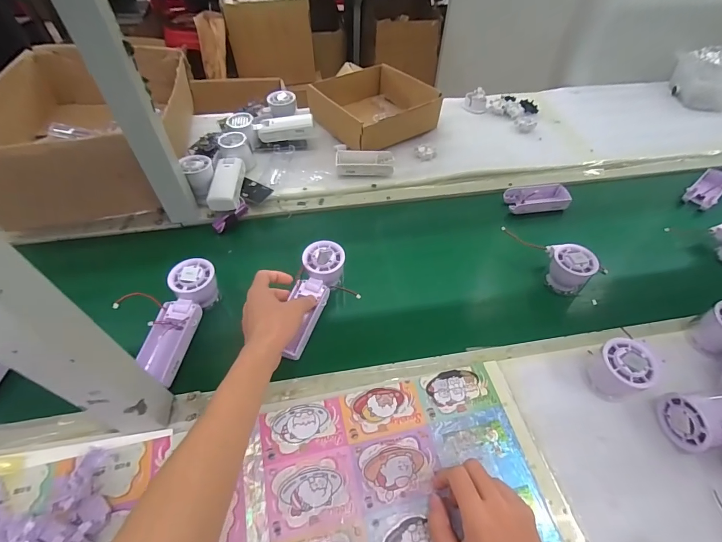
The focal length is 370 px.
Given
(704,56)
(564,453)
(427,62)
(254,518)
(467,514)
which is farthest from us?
(427,62)

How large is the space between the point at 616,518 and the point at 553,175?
1.852 ft

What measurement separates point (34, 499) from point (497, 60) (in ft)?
4.005

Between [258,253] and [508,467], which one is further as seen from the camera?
[258,253]

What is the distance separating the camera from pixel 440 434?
41.3 centimetres

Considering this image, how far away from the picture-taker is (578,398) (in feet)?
1.463

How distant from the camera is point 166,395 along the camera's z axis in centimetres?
41.6

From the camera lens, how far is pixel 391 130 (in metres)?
0.703

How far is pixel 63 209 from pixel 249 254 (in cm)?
32.2

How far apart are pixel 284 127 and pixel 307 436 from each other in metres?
0.560

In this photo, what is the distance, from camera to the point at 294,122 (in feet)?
2.366

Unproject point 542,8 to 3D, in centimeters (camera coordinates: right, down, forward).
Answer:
(42.1, -60.7, 86.1)

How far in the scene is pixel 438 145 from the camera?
2.447 ft

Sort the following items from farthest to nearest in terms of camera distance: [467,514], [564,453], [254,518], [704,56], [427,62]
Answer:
1. [427,62]
2. [704,56]
3. [564,453]
4. [254,518]
5. [467,514]

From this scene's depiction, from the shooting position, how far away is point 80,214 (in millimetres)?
635

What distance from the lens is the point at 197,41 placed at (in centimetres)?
178.7

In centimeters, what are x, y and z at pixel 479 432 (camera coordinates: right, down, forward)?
(13.3, 18.1, 41.6)

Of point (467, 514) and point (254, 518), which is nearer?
point (467, 514)

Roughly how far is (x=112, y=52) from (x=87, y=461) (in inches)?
17.39

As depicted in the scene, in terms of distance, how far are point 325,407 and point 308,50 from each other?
5.846ft

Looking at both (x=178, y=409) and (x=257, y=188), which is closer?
(x=178, y=409)

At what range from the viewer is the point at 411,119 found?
715 millimetres

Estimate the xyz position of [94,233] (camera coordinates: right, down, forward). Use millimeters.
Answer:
(-430, -60, 600)
